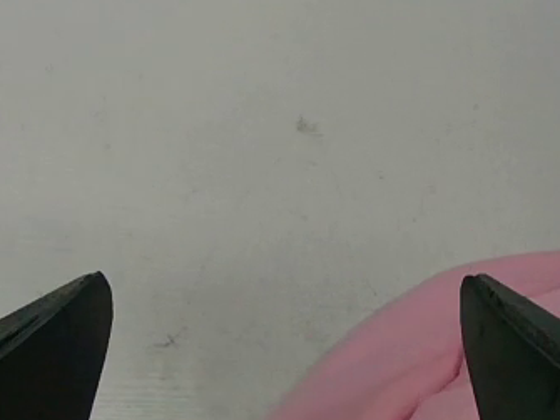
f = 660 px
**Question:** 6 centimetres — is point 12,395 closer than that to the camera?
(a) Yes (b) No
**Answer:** (b)

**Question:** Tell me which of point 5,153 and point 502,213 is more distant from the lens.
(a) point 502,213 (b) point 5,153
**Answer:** (a)

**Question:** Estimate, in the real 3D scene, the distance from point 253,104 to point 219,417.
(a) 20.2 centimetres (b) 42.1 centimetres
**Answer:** (a)

